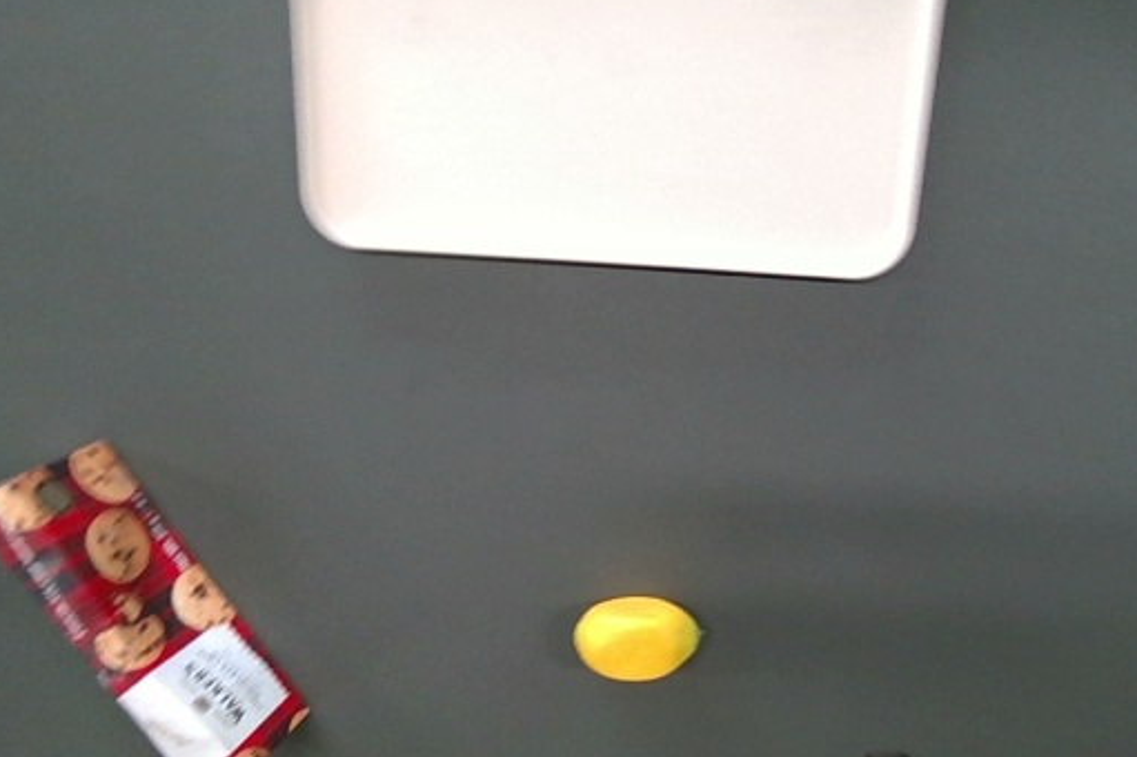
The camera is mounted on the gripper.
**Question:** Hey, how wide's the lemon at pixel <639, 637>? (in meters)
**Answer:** 0.057 meters

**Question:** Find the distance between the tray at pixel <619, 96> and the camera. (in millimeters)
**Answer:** 526 millimeters

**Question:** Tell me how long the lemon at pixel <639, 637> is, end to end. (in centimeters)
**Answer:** 8.9 centimeters

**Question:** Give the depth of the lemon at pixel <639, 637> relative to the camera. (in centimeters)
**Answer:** 58.0 centimeters

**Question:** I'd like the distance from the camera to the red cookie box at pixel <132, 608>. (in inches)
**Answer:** 22.2 inches

